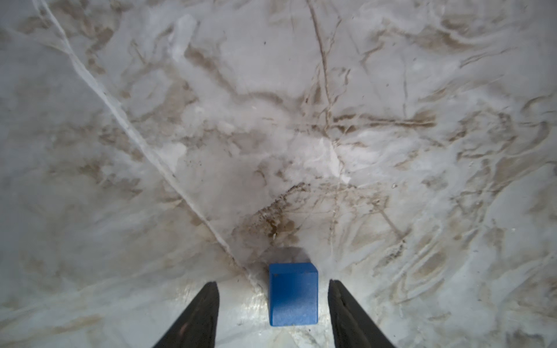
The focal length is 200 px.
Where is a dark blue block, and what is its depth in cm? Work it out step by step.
Location: (292, 278)
Endpoints: (269, 294), (317, 294)
Span in pixels = 317 - 269 = 48 px
True span ≈ 3.0 cm
Distance = focal length * true span / span in pixels = 200 * 3.0 / 48 = 12.5 cm
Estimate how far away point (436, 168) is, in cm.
14.6
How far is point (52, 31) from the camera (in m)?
0.122
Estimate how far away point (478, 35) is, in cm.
15.2
